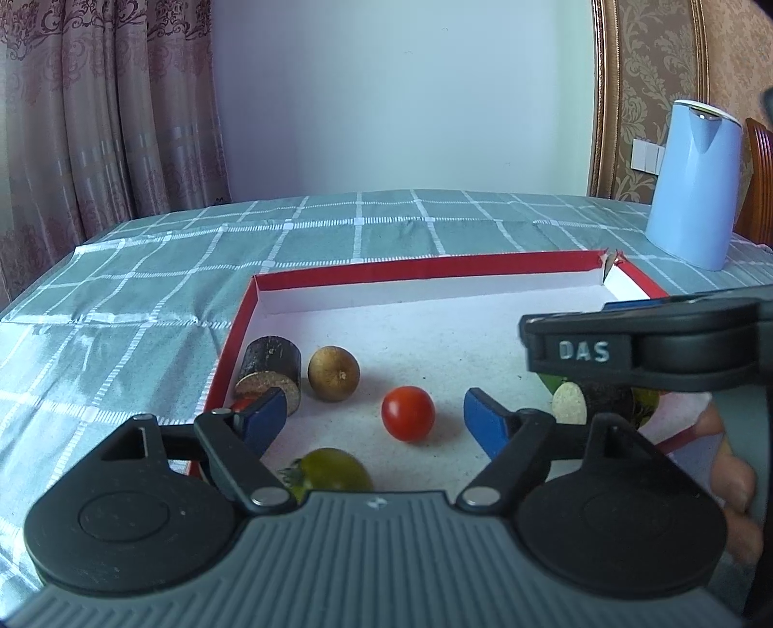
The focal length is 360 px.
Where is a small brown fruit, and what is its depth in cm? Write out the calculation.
Position in the image: (334, 369)
Endpoints: (334, 346), (334, 401)
Size in pixels = 401 − 346 = 55 px
True size ≈ 3.0 cm
Depth = focal length × true size / size in pixels = 360 × 3.0 / 55 = 19.6 cm
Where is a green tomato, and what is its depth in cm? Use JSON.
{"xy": [323, 469], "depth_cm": 12.0}
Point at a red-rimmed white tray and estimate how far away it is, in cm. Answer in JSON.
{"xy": [433, 323], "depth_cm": 25.6}
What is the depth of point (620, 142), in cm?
75.4
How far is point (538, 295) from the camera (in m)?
0.283
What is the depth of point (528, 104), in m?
0.872
